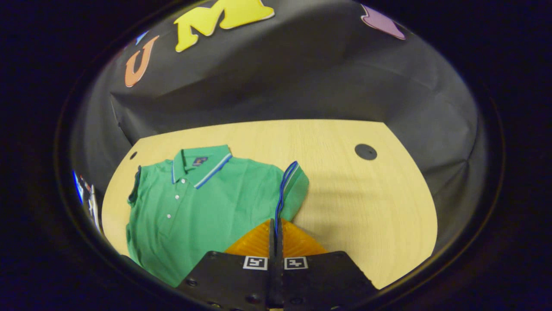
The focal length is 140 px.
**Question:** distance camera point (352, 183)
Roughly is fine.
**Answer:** 21 centimeters.

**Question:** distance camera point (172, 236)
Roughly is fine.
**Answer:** 17 centimeters.

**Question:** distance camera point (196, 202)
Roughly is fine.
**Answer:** 22 centimeters.

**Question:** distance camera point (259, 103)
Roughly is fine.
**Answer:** 37 centimeters.

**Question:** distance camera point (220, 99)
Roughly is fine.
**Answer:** 37 centimeters.

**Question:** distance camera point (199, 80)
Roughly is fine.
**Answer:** 31 centimeters.

